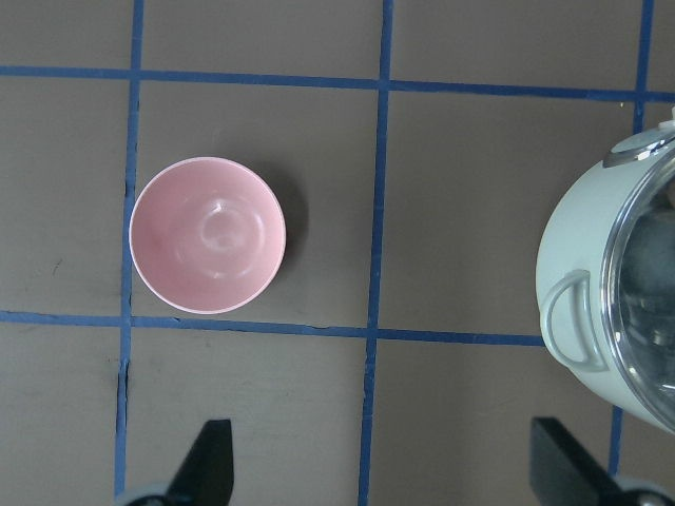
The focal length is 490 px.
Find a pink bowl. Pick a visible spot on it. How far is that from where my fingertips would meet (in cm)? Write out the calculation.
Where the fingertips would meet: pixel (378, 429), depth ~ 16.0 cm
Pink bowl: pixel (207, 229), depth ~ 46.7 cm
Forward = object depth - fingertip depth = 46.7 - 16.0 = 30.7 cm
Right of the fingertips ~ -14.1 cm
Down from the fingertips ~ -8.0 cm
Straight-line distance = sqrt(forward**2 + right**2 + down**2) = sqrt(30.7**2 + (-14.1)**2 + (-8.0)**2) = 34.7 cm
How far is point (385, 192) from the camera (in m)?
0.468
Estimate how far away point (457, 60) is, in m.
0.463
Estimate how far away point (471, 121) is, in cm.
46.5
